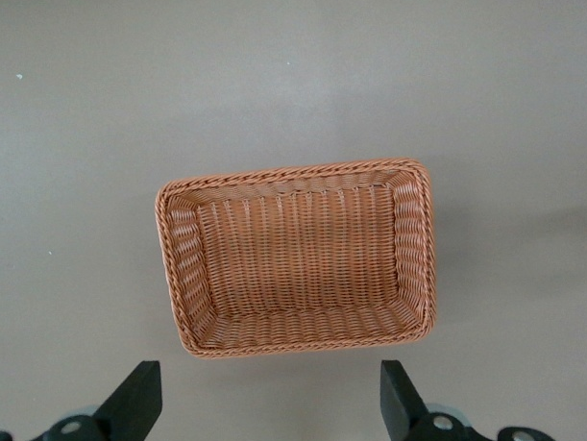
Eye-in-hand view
Nearer to camera: the spot at (217, 367), or the spot at (177, 323)? Reply in plain English.
=> Comparing how far the spot at (217, 367) and the spot at (177, 323) are from the camera, the nearer is the spot at (177, 323).
For the spot at (146, 433) and the spot at (457, 47), whose distance to the camera is larger? Reply in plain English.
=> Between the spot at (146, 433) and the spot at (457, 47), the one lying at greater depth is the spot at (457, 47).
From this vantage point, how far off is the spot at (442, 177) (m)? Reply in plain English.
=> In camera coordinates, the spot at (442, 177) has a depth of 0.509 m.
